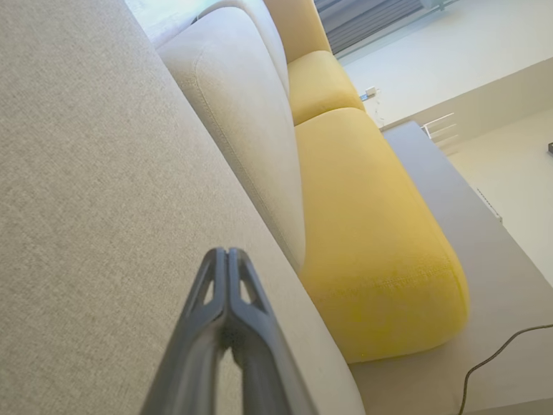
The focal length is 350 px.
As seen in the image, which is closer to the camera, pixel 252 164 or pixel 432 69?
pixel 252 164

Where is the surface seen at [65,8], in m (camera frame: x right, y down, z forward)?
(-0.159, -0.152, 0.249)

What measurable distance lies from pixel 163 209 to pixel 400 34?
3429 mm

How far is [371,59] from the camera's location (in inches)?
118.93

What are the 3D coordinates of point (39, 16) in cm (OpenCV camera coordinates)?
(-15.7, -12.9, 21.7)

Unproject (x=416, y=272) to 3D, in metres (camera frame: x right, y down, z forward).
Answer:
(0.313, 0.149, 0.832)

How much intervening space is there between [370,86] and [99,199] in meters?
2.60

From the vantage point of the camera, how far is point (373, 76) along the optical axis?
2.68 m

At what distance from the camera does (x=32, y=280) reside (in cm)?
14.7

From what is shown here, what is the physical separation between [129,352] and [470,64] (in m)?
2.44

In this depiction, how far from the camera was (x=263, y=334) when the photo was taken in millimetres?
71

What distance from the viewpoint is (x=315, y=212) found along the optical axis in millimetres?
1117

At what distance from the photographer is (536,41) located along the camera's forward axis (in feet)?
6.61

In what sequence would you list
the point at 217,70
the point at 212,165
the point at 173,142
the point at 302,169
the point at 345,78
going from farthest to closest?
the point at 345,78, the point at 302,169, the point at 217,70, the point at 212,165, the point at 173,142

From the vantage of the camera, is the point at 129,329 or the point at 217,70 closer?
the point at 129,329

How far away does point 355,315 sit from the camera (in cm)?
87.8

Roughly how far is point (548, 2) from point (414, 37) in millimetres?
842

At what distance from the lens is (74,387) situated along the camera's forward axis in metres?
0.15

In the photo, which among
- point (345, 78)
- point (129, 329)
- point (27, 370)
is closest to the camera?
point (27, 370)

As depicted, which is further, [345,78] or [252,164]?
[345,78]

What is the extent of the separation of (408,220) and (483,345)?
1.148ft

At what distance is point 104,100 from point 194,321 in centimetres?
23.0

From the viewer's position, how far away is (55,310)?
153 millimetres
